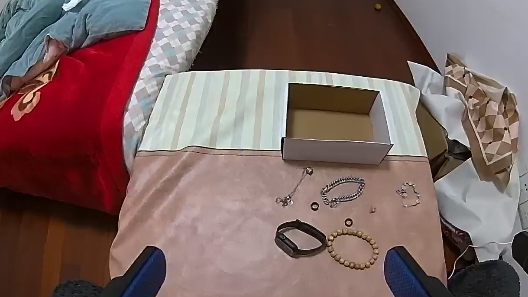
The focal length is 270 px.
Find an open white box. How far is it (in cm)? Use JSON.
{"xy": [337, 147], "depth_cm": 41.0}
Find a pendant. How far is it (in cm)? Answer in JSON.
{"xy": [296, 188], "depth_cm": 43.1}
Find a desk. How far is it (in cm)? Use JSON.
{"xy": [228, 266], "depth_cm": 37.5}
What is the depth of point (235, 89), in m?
0.53
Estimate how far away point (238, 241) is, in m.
0.39
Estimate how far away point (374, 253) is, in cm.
37.9
